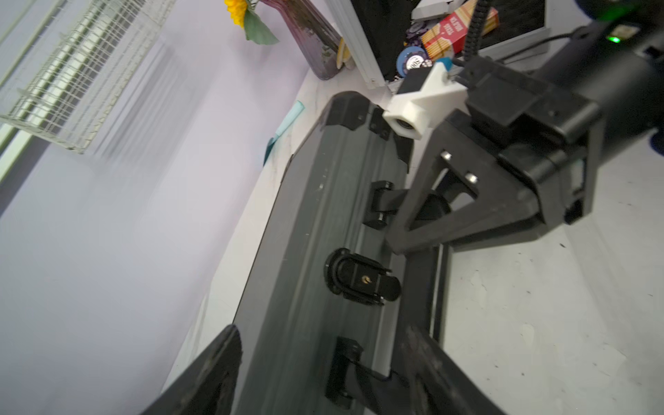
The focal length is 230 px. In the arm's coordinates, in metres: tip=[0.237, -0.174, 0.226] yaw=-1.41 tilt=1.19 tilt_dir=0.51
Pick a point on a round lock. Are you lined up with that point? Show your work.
Round lock: at (359, 278)
Spot straight below the gripper: (465, 356)
Error right in the image ≈ -0.023 m
Error up in the image ≈ 0.042 m
Image right, in the arm's axes = (cos(yaw), sin(yaw)) = (cos(-1.41), sin(-1.41)) = (0.160, -0.987)
Image up, in the arm's axes = (-sin(yaw), cos(yaw)) = (0.987, 0.160)
Move = error right × image right + error up × image up = -0.023 × (0.160, -0.987) + 0.042 × (0.987, 0.160) = (0.038, 0.029) m
New position = tip + move = (0.237, -0.174) + (0.038, 0.029) = (0.275, -0.145) m
Length of the move = √(0.038² + 0.029²) = 0.048 m
Lined up (within 0.02 m)? 0.048 ≥ 0.02, so no
